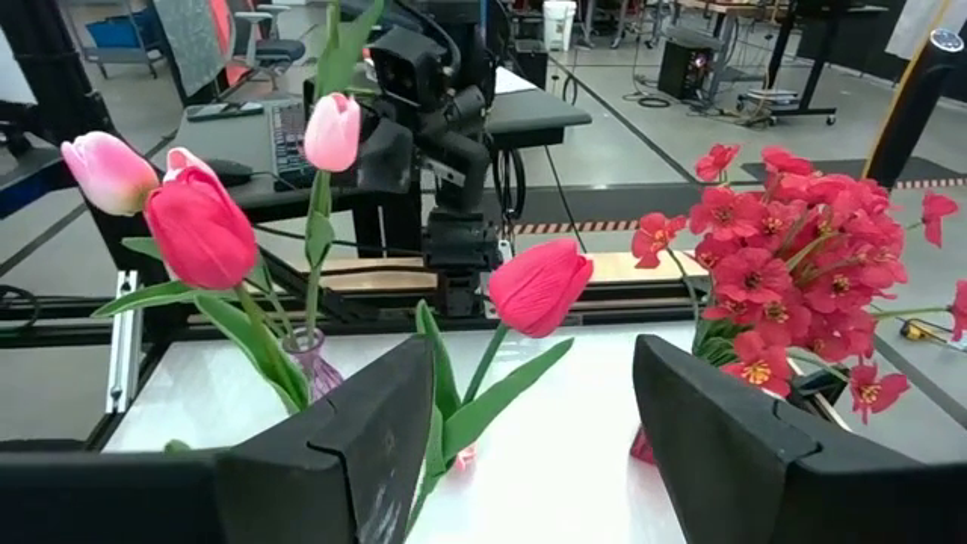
Robot, how far forward along the approach axis is the thin green stem @ <469, 399> from your fingertips in cm?

Still 9.7 centimeters.

To grab the thin green stem @ <469, 399>, do I steer left or right?

Going by the photo, left.

